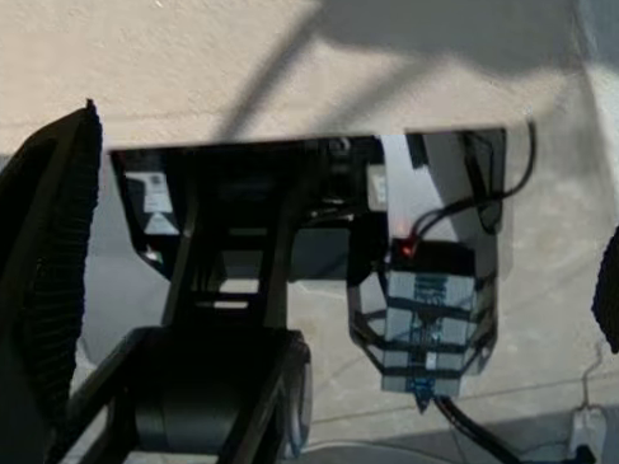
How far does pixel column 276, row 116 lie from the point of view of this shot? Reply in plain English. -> Close to 8.0 inches.
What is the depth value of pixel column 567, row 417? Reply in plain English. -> Maybe 60.3 inches.
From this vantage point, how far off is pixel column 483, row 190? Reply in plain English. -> About 39.1 inches from the camera.
